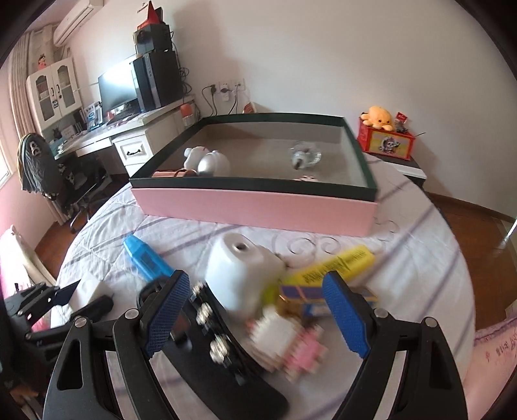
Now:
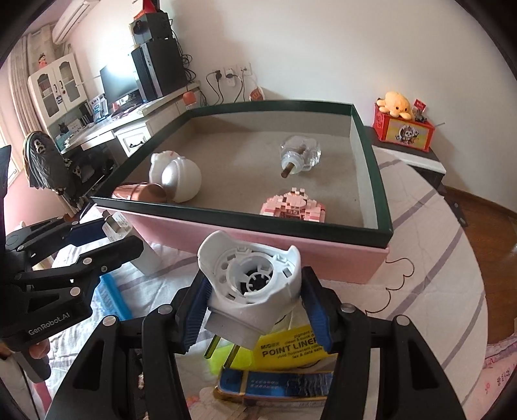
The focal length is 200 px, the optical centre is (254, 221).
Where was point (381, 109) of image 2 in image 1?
[365, 122]
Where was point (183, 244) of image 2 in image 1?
[224, 214]
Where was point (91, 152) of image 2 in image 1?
[84, 160]
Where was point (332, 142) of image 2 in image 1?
[327, 148]
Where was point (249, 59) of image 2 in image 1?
[243, 76]
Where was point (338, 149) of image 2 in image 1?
[332, 152]
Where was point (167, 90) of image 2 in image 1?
[164, 101]
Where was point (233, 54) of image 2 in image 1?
[228, 70]
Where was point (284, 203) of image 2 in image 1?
hidden
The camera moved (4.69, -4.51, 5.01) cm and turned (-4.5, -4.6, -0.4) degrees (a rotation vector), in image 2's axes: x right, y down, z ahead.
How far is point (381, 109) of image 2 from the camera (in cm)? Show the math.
Match in image 1: (365, 122)
Lens distortion: too large to triangulate
Depth ≈ 74.4 cm
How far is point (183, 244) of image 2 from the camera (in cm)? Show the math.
Match in image 1: (224, 214)
Lens distortion: small
With the camera's turn undone = (224, 214) rotated by (4.5, 4.6, 0.4) degrees = (240, 198)
Parallax in x = 240 − 183 = 57 px
Pixels from centre = 240 − 254 = -14 px
Depth = (focal length × move right − pixels from centre × move ahead) / parallax = (200 × 4.69 − (-14) × 5.01) / 57 = (938 − (-70.14)) / 57 = 1008.14 / 57 = 17.7 cm
